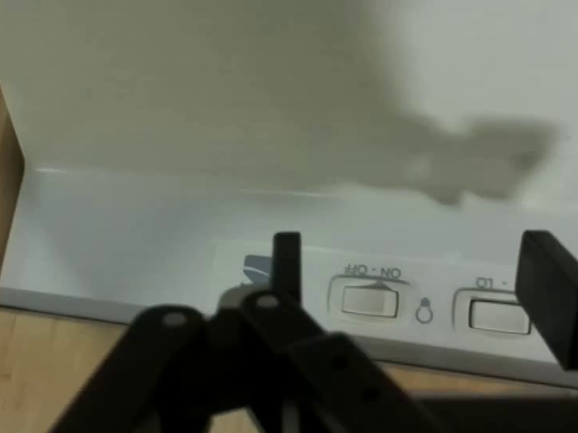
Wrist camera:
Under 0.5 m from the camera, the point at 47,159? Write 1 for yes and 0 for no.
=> 1
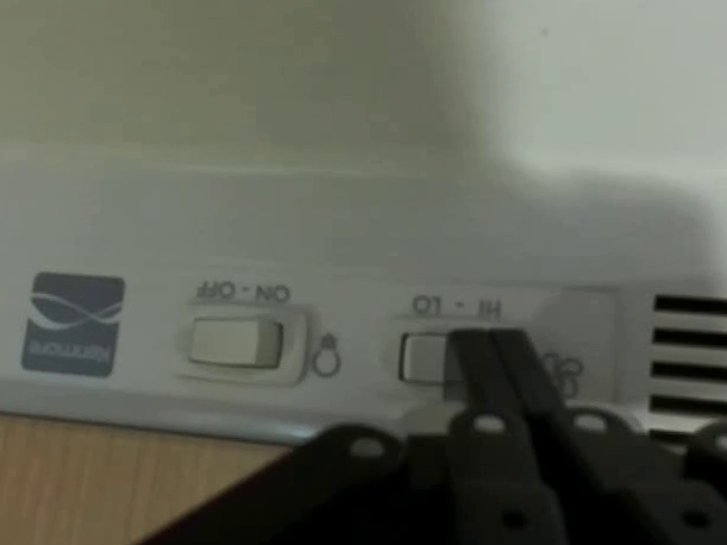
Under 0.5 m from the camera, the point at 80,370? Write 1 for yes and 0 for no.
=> 1
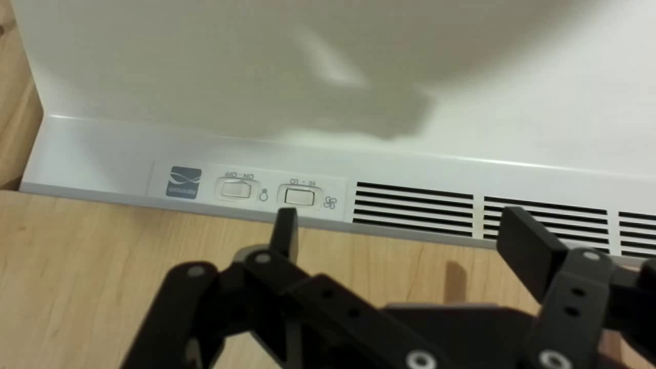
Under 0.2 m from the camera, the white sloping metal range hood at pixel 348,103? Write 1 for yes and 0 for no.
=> 0
